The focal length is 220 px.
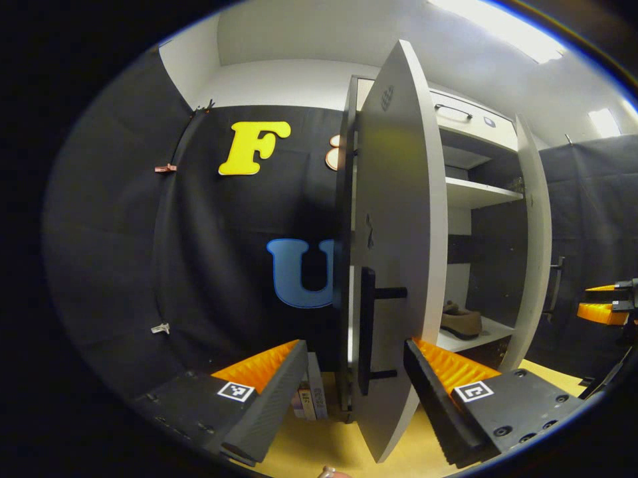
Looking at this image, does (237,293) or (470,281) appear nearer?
(470,281)

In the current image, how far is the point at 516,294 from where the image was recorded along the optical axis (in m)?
0.386

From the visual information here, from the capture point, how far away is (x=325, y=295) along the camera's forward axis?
2.766ft

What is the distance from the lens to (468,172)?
2.128 ft

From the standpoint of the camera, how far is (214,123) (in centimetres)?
82.2

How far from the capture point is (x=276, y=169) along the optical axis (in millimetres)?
852

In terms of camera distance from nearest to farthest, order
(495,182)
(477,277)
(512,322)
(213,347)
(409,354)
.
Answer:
(409,354) → (512,322) → (495,182) → (477,277) → (213,347)

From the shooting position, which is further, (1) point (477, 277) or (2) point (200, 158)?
(2) point (200, 158)

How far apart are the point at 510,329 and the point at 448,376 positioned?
1.974ft

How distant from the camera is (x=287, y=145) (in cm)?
86.4

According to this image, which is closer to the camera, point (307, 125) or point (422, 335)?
point (422, 335)

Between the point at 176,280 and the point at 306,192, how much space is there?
725 millimetres

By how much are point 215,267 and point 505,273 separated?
1.043 m

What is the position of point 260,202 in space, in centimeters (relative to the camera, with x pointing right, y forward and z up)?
(-24.3, 83.5, 16.9)

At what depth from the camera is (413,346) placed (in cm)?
11.3

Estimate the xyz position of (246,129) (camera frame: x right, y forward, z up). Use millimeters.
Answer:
(-367, 842, 576)

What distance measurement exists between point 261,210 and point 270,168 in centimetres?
21.2

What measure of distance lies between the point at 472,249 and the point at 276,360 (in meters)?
0.797

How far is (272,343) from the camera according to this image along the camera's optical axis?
80.3cm

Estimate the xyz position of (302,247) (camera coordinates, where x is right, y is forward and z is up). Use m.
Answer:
(-0.068, 0.843, -0.037)

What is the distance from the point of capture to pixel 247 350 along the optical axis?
0.785 m

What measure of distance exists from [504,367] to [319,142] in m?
1.227

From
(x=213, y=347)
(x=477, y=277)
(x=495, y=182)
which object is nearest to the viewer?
(x=495, y=182)
